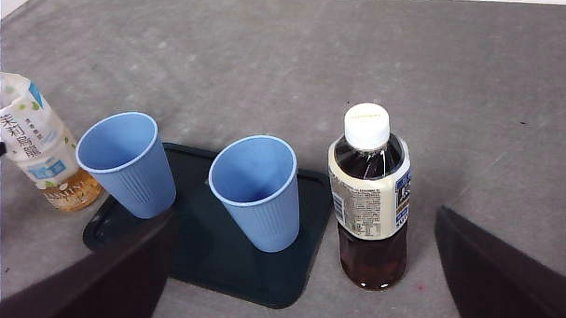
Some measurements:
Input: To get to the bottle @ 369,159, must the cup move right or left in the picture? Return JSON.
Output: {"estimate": "right"}
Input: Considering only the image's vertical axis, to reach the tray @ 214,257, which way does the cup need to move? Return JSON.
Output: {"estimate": "down"}
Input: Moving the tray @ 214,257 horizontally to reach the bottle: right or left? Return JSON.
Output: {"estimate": "right"}
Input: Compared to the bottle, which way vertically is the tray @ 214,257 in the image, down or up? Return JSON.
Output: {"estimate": "down"}
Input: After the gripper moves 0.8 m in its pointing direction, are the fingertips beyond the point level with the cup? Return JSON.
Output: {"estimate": true}
